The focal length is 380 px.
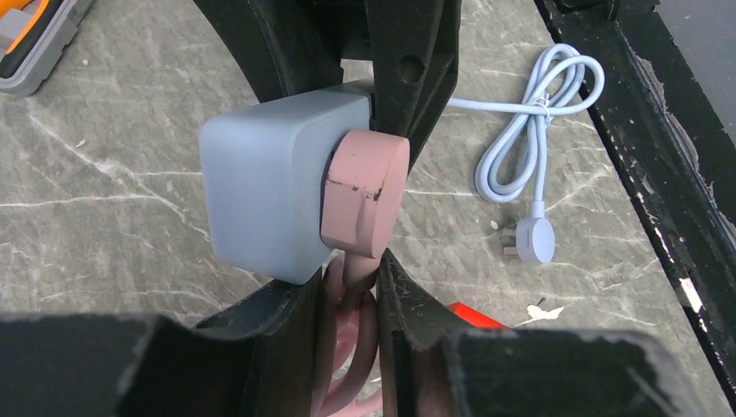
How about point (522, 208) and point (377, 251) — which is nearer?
point (377, 251)

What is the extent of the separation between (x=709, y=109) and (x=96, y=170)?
1.873 ft

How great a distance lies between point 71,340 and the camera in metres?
0.033

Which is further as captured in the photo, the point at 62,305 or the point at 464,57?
the point at 464,57

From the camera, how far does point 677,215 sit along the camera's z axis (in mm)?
342

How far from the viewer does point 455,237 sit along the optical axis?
321 millimetres

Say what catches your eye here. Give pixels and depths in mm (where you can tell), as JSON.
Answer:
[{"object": "pink cable", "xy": [347, 347]}, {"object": "pink plug", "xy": [364, 191], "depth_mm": 94}]

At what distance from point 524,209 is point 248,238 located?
29.2cm

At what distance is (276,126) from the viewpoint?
3.29 inches

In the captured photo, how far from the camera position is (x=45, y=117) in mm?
315

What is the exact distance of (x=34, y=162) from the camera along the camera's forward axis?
1.003 ft

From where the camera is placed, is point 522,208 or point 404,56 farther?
point 522,208

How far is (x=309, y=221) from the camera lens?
96mm

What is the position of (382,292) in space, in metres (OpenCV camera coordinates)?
(0.004, 0.023, 0.105)

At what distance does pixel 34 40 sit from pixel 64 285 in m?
0.201

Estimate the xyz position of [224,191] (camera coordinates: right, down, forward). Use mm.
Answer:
(-34, -5, 90)

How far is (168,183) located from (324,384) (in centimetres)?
25.4

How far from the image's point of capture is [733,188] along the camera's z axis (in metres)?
0.348
